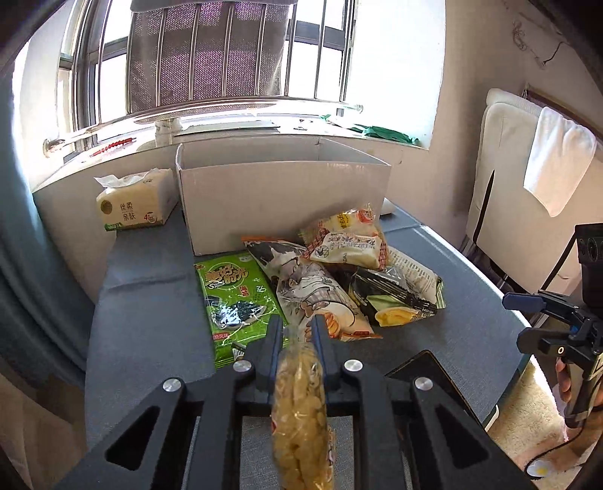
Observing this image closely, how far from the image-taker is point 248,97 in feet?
2.325

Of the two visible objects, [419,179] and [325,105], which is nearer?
[419,179]

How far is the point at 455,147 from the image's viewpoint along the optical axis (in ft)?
2.212

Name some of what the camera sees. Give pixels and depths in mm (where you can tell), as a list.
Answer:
- green seaweed pack (236, 301): 219 mm
- towel (557, 158)
- yellow snack bag (301, 411): 58 mm
- open white cardboard box (283, 196): 276 mm
- grey-blue table (150, 320): 201 mm
- tissue pack (136, 203): 306 mm

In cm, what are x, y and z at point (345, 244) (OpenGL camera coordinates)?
(4.6, 1.6, -21.7)

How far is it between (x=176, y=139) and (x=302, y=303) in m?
0.485

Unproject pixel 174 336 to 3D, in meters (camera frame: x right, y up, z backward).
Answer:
(-0.118, -0.073, -0.193)

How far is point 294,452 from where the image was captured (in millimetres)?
46

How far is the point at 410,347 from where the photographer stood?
0.668ft

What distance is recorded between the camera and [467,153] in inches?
28.26

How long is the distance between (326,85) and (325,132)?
1.709ft

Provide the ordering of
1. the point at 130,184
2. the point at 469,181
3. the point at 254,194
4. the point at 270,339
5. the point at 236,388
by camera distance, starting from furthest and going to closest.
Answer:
the point at 469,181 > the point at 130,184 > the point at 254,194 > the point at 270,339 > the point at 236,388

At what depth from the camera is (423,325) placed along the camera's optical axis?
227 millimetres

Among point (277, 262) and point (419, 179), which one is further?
point (419, 179)

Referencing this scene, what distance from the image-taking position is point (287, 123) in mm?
674

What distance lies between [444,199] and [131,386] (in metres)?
1.116

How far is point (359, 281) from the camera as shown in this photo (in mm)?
190

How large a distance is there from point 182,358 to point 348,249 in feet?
0.601
